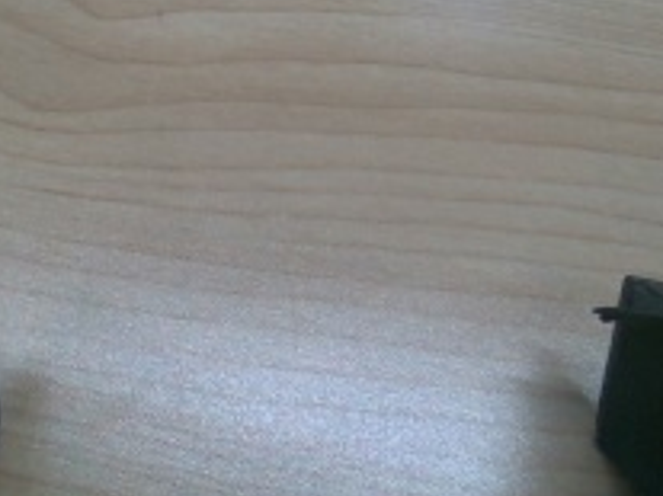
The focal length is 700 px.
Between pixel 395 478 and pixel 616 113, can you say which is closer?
pixel 395 478

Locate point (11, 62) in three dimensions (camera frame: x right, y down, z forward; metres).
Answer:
(-0.061, -0.036, 0.126)

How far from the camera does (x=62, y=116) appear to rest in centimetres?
12.2

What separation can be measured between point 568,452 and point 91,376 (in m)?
0.07

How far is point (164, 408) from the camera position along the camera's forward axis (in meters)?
0.10

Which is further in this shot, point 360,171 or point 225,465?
point 360,171

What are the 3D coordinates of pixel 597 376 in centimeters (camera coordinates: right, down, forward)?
(3.9, 1.9, 11.0)

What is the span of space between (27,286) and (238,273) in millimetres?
34

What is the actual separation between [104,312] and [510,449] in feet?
0.21

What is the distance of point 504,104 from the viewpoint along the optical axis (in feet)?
0.44

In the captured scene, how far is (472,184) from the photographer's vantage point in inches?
4.92

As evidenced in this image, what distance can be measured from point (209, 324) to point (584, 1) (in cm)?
10.3

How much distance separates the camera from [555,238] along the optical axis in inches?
4.79

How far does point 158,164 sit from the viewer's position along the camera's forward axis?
119 mm

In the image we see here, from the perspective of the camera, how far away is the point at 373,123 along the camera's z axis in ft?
0.42

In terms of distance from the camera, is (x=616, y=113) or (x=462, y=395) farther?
(x=616, y=113)

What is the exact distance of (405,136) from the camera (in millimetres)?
129

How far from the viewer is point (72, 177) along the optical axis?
0.12 metres

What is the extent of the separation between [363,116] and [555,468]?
0.219 ft

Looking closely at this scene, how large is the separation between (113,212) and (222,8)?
5.2 centimetres

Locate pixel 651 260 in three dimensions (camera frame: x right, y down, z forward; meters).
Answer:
(0.052, 0.002, 0.122)
